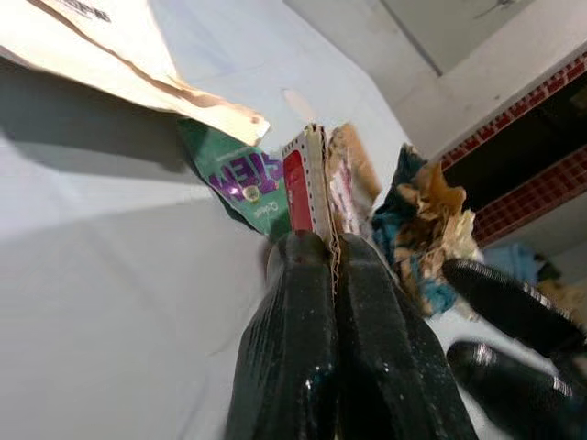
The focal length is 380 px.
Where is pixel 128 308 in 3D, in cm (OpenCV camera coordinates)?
(-5.2, 2.7, 11.4)

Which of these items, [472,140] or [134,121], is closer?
[134,121]

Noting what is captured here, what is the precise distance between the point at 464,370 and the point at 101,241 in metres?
0.14

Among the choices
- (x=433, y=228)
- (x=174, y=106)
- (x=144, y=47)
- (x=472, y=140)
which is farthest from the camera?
(x=472, y=140)

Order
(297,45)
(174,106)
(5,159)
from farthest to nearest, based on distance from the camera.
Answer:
(297,45) > (174,106) > (5,159)

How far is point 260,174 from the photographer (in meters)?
0.20

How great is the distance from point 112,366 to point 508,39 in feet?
3.43

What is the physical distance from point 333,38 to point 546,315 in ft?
2.54

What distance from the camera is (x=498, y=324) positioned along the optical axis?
0.654 ft

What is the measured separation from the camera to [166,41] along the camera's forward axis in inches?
9.74

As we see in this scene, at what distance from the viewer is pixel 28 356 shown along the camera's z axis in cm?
9.0

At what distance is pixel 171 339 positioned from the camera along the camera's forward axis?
0.12 metres

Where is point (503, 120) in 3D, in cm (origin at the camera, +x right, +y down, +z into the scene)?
(56.2, -27.4, 101.3)

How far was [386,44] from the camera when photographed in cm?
84.4

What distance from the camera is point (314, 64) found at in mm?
516

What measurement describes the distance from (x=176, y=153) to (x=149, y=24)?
9.9cm

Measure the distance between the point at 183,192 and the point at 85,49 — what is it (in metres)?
0.08

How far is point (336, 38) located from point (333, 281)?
33.64 inches

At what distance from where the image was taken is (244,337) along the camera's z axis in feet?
0.24

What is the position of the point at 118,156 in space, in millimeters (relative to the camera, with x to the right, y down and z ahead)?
(-72, -26, 149)

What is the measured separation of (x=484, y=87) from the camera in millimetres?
934

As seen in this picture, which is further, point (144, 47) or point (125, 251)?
point (144, 47)

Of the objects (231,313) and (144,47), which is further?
(144,47)
